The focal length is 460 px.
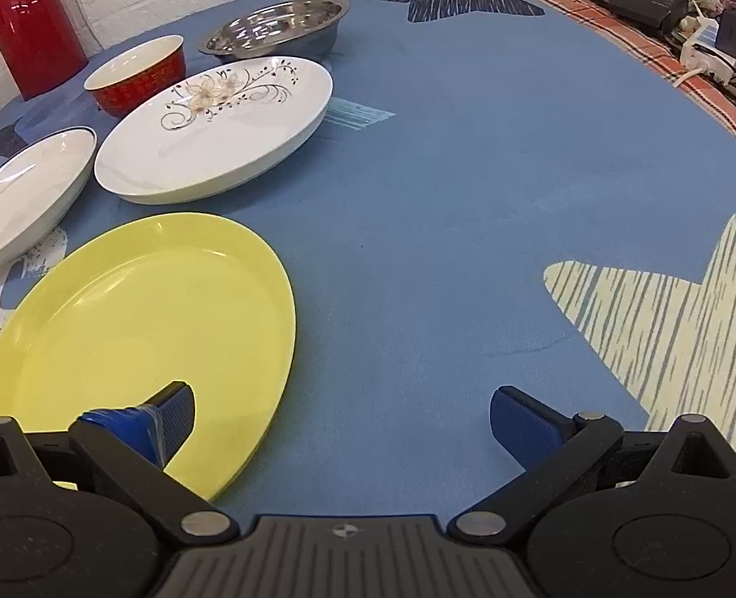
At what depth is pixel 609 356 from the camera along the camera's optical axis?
0.577ft

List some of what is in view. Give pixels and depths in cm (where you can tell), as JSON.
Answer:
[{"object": "red thermos jug", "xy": [24, 14], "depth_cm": 49.9}, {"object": "yellow plate", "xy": [141, 335], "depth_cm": 21.8}, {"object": "blue-rimmed white plate", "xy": [15, 197], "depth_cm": 33.3}, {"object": "steel bowl", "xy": [279, 25], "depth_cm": 40.8}, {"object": "red bowl", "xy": [138, 74]}, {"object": "flower-patterned white plate", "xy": [216, 127], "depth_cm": 33.7}]

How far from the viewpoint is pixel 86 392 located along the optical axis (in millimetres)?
200

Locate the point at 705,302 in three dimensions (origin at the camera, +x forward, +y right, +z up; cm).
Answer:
(18.1, 16.0, -0.4)

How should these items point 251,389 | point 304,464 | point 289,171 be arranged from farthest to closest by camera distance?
point 289,171 → point 251,389 → point 304,464

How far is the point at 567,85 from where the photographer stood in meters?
0.31

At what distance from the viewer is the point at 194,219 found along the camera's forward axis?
242 mm

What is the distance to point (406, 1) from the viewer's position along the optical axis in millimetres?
496

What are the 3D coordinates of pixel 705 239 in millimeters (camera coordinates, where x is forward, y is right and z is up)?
(202, 181, 29)

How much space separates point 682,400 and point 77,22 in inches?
37.98

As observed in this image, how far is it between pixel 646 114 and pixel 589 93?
0.158ft

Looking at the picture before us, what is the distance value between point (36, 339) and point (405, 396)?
211 millimetres

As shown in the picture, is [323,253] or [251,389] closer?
[251,389]

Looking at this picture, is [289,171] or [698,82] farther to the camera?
[698,82]

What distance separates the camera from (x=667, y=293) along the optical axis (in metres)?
0.19

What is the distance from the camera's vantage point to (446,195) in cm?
25.0

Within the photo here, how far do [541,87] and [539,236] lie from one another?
0.541 feet

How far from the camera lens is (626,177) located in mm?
239
